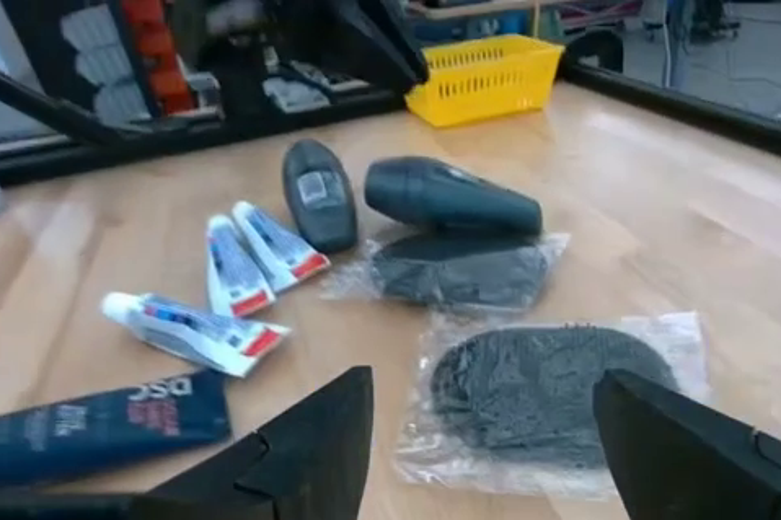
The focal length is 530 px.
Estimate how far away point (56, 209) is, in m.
0.43
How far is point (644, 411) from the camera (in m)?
0.09
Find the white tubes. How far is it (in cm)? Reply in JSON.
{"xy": [194, 331], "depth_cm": 24.7}
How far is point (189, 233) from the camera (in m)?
0.37
